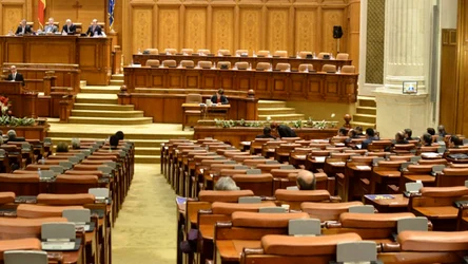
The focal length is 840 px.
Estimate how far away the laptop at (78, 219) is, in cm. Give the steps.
Opposite edges: (62, 216), (91, 216)
True size ≈ 21.0 cm
Size in pixels = 91 - 62 = 29 px
Distance = focal length · true size / size in pixels = 840 · 21.0 / 29 = 608.3 cm
